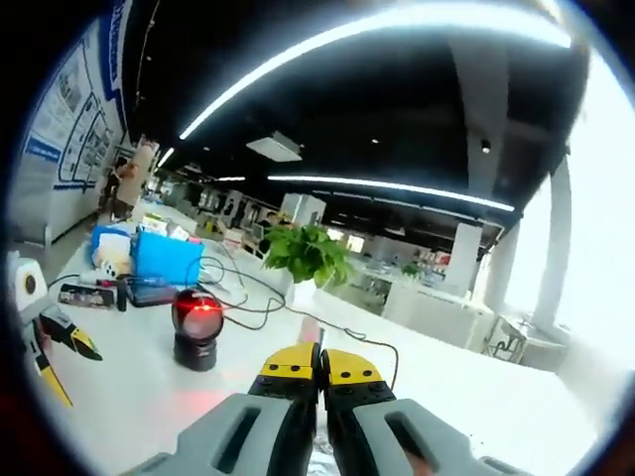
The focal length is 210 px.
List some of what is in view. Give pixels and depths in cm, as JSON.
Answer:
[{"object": "scanner", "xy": [196, 327], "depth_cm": 25.5}]

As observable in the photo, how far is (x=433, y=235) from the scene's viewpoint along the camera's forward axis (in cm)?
484.6

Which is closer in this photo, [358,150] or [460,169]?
[460,169]

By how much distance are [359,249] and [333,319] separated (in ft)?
15.228

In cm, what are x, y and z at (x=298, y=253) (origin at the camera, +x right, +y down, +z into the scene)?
(-11.2, 3.1, 71.6)

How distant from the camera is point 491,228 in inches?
158.15

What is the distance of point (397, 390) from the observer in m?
0.360

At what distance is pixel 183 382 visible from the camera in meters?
0.207

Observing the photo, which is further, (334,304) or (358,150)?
(358,150)

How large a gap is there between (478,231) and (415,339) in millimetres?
4948

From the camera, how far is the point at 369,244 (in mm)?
5254

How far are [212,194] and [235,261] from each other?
5199 millimetres

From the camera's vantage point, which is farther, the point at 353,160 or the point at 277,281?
the point at 353,160

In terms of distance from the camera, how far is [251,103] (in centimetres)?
257.0

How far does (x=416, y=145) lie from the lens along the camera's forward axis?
2532 mm

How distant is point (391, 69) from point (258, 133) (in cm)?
289.3

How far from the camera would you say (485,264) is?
4.564 metres

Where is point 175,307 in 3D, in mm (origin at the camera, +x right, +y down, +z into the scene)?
(-241, 98, 249)
